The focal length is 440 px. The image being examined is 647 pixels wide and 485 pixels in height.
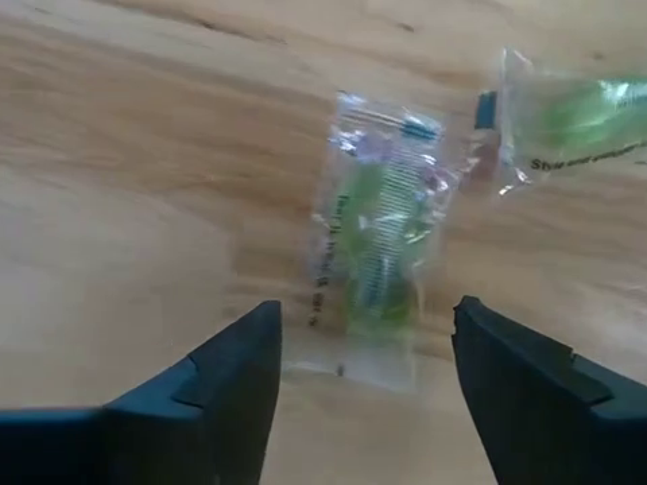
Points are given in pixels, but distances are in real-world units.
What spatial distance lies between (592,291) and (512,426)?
0.070 meters

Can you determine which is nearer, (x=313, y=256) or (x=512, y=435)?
(x=512, y=435)

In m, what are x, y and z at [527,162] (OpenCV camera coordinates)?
(0.058, -0.023, 0.122)

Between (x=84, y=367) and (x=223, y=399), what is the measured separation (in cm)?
7.0

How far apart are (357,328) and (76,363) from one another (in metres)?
0.073

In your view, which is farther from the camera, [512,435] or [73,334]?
[73,334]

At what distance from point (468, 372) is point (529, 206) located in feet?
0.182

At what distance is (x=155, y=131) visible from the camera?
11.1cm

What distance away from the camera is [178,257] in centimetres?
11.4

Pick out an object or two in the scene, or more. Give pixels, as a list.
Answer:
- green clear-wrapped candy [374, 257]

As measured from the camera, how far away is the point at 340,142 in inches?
4.58

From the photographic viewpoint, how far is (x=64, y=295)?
111 mm

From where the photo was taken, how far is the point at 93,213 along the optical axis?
0.111m

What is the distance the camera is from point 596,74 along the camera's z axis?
123 millimetres

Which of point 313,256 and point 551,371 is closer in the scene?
point 551,371

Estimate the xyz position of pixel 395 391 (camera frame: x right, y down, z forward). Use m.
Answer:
(0.020, 0.042, 0.121)

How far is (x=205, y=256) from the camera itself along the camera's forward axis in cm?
11.4

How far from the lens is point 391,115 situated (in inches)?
4.63
